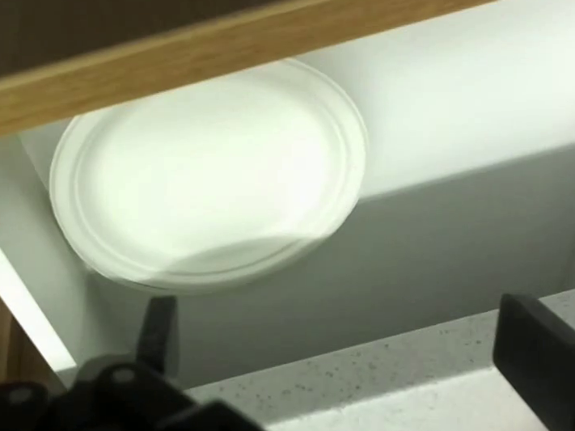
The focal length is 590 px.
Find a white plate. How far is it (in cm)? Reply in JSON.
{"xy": [216, 177], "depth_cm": 35.0}
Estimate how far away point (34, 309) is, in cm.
29.4
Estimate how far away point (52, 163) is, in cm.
32.3
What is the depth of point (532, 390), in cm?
14.1
